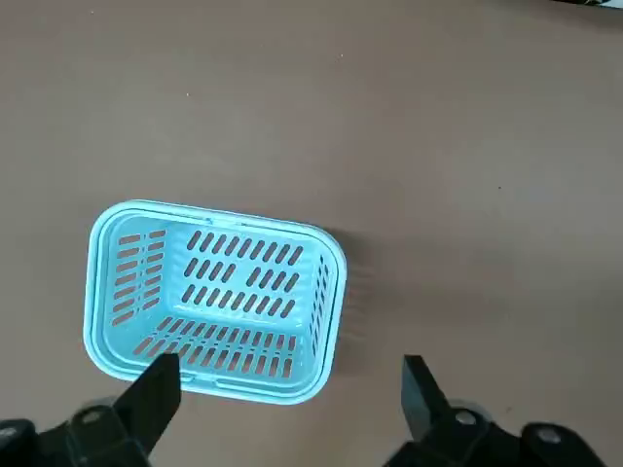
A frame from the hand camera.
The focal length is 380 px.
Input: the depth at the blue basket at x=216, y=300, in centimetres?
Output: 65.5 centimetres
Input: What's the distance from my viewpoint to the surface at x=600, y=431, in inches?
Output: 26.3 inches
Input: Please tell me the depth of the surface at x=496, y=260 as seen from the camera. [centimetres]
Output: 63.6 centimetres
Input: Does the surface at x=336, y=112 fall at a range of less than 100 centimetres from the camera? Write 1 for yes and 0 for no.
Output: 1
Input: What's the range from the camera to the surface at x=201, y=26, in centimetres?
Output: 60.1 centimetres
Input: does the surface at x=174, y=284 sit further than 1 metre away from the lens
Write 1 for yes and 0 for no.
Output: 0
